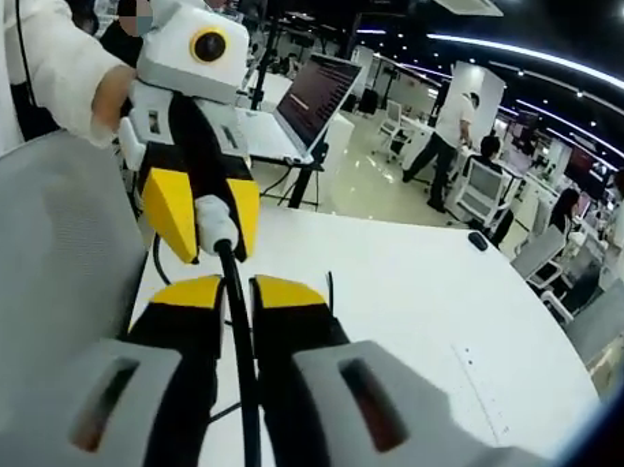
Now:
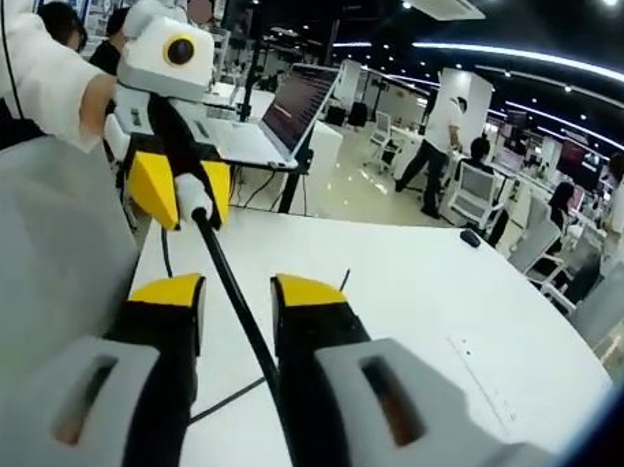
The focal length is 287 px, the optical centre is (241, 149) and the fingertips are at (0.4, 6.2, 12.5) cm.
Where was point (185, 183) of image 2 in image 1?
[207, 208]
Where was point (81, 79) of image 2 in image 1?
[97, 70]
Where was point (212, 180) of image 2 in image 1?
[239, 202]
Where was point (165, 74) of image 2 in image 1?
[191, 71]
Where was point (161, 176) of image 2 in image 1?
[179, 198]
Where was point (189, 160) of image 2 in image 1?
[213, 178]
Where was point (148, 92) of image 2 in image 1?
[170, 90]
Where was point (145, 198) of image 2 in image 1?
[158, 221]
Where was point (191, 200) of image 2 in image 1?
[215, 229]
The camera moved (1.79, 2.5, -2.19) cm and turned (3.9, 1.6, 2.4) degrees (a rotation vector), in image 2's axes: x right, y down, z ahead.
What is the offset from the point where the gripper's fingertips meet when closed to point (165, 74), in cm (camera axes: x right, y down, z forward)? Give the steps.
Same point in image 1: (191, 71)
Lens distortion: too large to triangulate
Depth by eye ≈ 22.8 cm
Right of the camera ≈ -6.3 cm
Down from the camera ≈ -6.2 cm
Offset = (right, down, depth) - fingertips = (-6.3, -6.2, 22.8) - (0.4, 6.2, 12.5) = (-6.7, -12.4, 10.3) cm
Would the fingertips close on that exact spot? no
